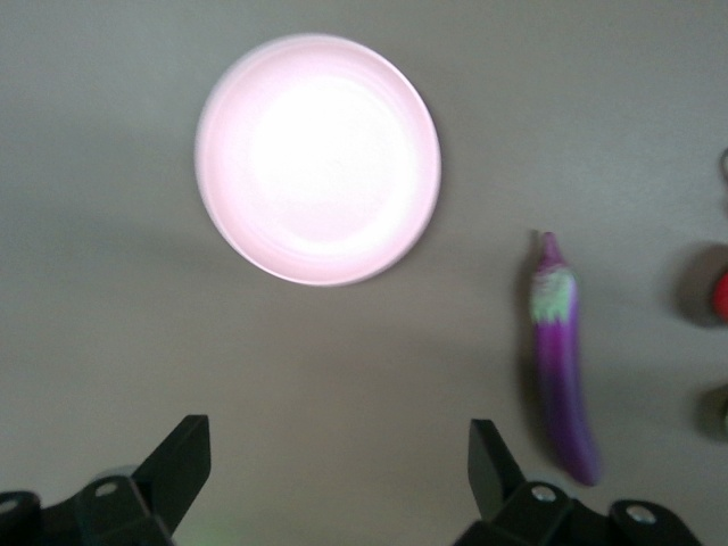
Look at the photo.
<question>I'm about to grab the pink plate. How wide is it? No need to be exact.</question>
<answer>201 millimeters</answer>
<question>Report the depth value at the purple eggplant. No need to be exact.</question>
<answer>368 millimeters</answer>
